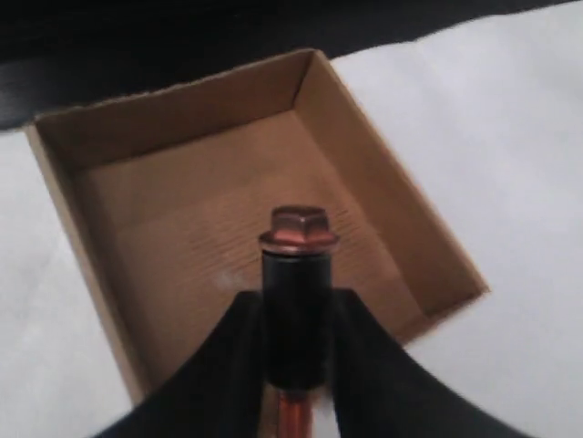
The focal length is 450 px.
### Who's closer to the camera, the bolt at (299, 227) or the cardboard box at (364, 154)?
The bolt

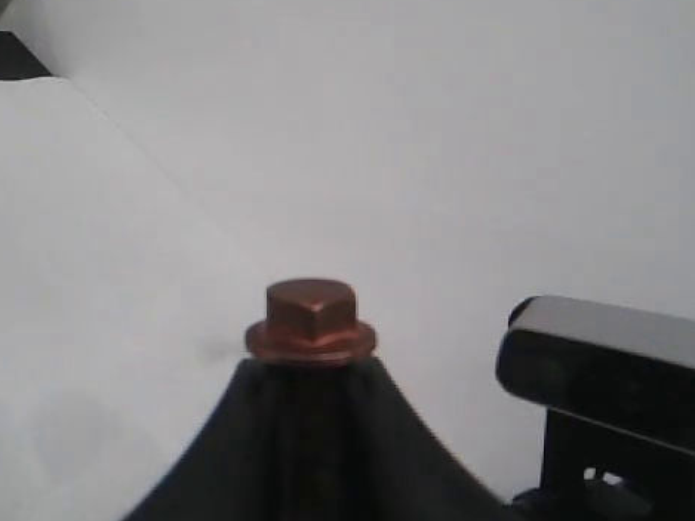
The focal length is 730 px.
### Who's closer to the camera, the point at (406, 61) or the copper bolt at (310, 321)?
The copper bolt at (310, 321)

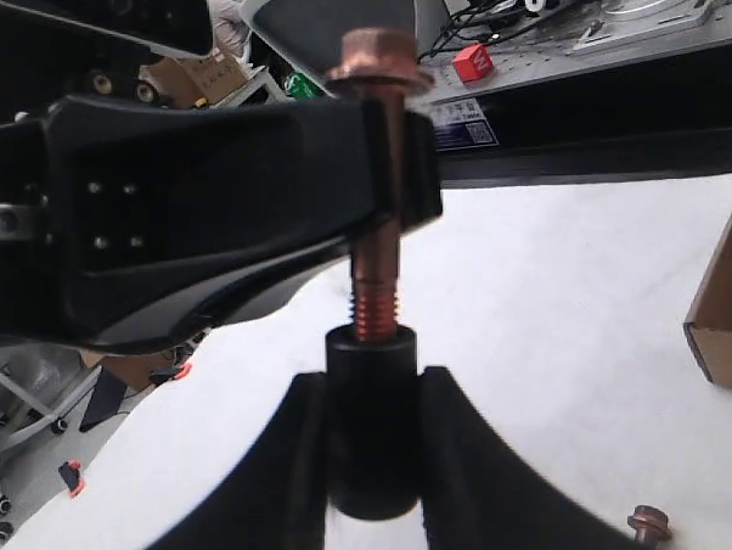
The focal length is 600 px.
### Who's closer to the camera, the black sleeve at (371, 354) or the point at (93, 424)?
The black sleeve at (371, 354)

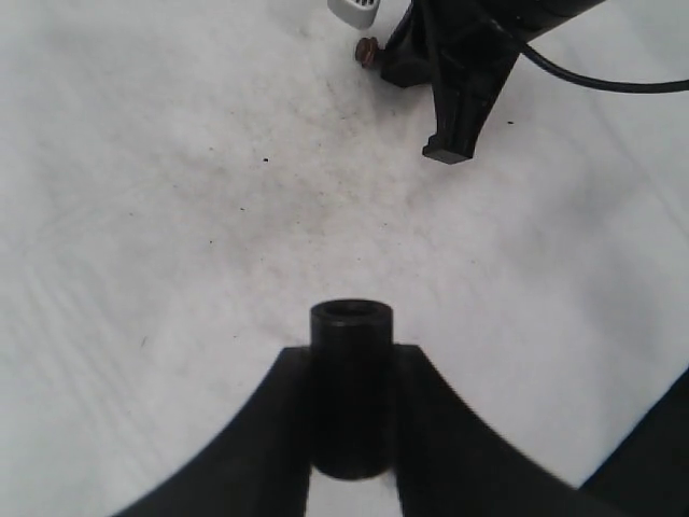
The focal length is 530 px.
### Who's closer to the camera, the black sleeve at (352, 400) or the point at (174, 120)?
The black sleeve at (352, 400)

